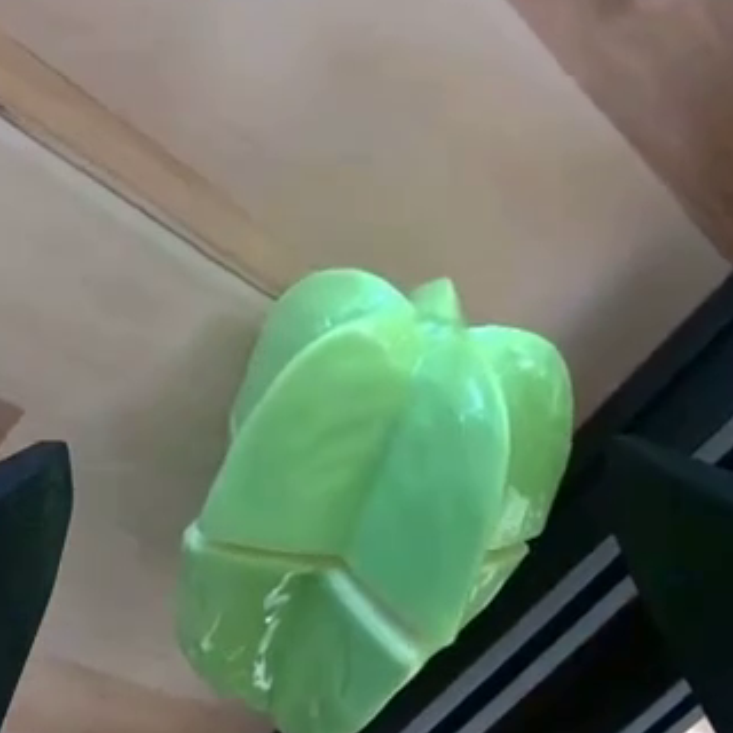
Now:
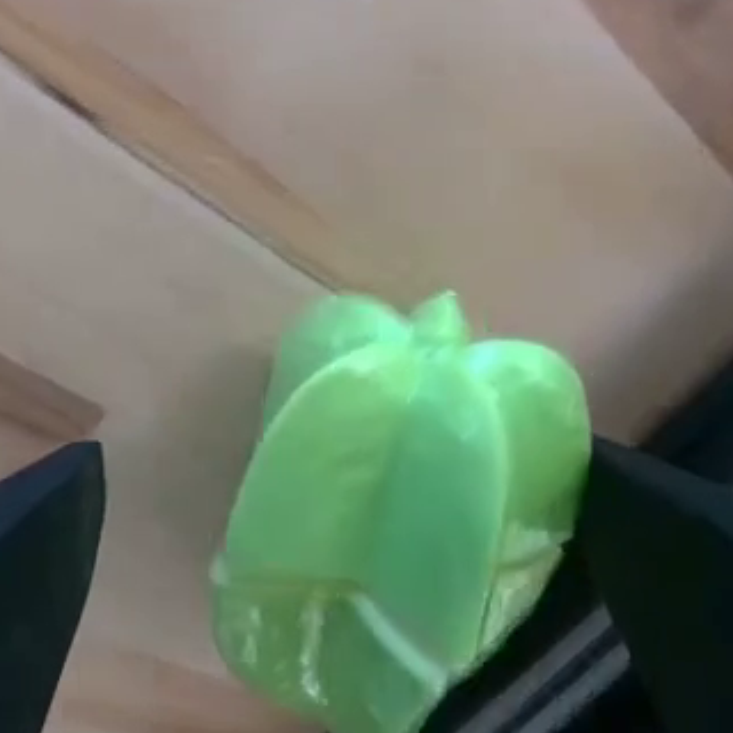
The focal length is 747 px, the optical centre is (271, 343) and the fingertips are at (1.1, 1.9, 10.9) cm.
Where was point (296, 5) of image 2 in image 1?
[216, 1]
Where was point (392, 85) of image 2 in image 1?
[317, 81]
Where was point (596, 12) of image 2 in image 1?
[518, 7]
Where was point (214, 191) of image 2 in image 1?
[137, 190]
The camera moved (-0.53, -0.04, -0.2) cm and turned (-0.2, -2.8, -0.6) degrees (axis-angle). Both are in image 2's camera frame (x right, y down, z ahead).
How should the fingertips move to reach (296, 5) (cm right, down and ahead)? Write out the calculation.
Same point in image 1: (216, 1)
Lens distortion: small
Corrected for the turn = (216, 1) rotated by (0.2, 2.8, 0.6) degrees = (256, -2)
Parallax in x = 256 - 296 = -40 px
Pixels from centre = 256 - 271 = -15 px
Depth = (focal length · move right - pixels from centre · move ahead) / parallax = (747 · (-0.53) - (-15) · (-0.2)) / (-40) = (-395.91 - 3) / (-40) = -398.91 / (-40) = 10.0 cm
Right of the camera = (x - centre x) · depth / focal length = (296 - 271) · 10.0 / 747 = 0.3 cm
Down from the camera = (y - centre y) · depth / focal length = (5 - 343) · 10.0 / 747 = -4.5 cm
From the fingertips = (right, down, depth) - fingertips = (0.3, -4.5, 10.0) - (1.1, 1.9, 10.9) = (-0.8, -6.4, -0.9) cm
Between the fingers? no
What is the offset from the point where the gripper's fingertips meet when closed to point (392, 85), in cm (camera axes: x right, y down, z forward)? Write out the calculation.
Same point in image 1: (317, 81)
Lens distortion: small
Corrected for the turn = (317, 81) rotated by (0.2, 2.8, 0.6) degrees = (357, 78)
Parallax in x = 357 - 392 = -35 px
Pixels from centre = 357 - 271 = 86 px
Depth = (focal length · move right - pixels from centre · move ahead) / parallax = (747 · (-0.53) - 86 · (-0.2)) / (-35) = (-395.91 - (-17.2)) / (-35) = -378.71 / (-35) = 10.8 cm
Right of the camera = (x - centre x) · depth / focal length = (392 - 271) · 10.8 / 747 = 1.7 cm
Down from the camera = (y - centre y) · depth / focal length = (85 - 343) · 10.8 / 747 = -3.7 cm
From the fingertips = (right, down, depth) - fingertips = (1.7, -3.7, 10.8) - (1.1, 1.9, 10.9) = (0.6, -5.6, -0.1) cm
Between the fingers? no
